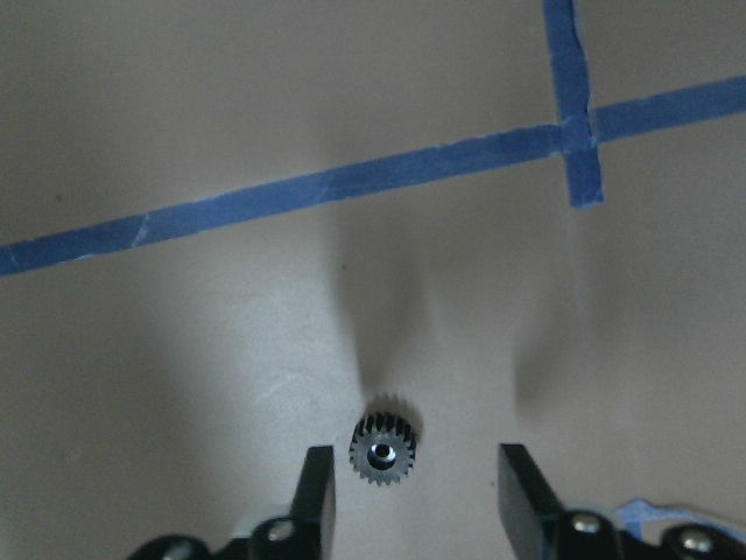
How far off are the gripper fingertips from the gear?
0.8 inches

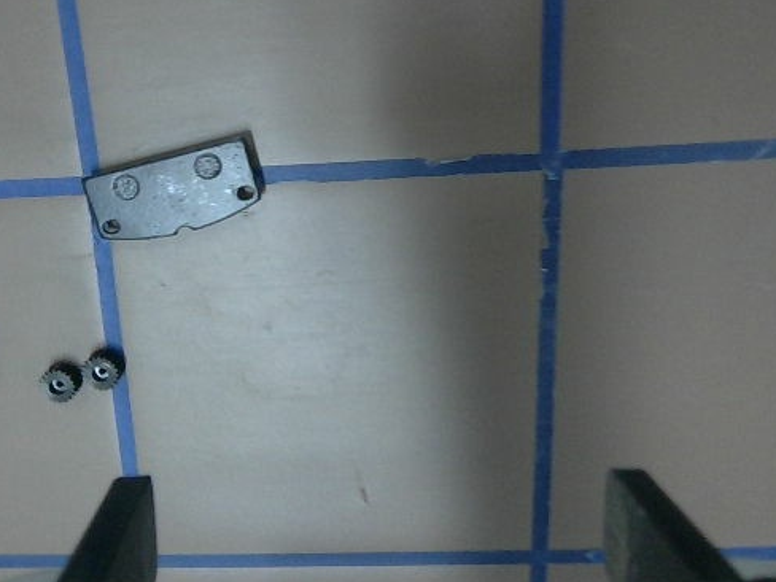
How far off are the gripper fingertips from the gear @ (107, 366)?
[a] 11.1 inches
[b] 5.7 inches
[a] 11.1 inches

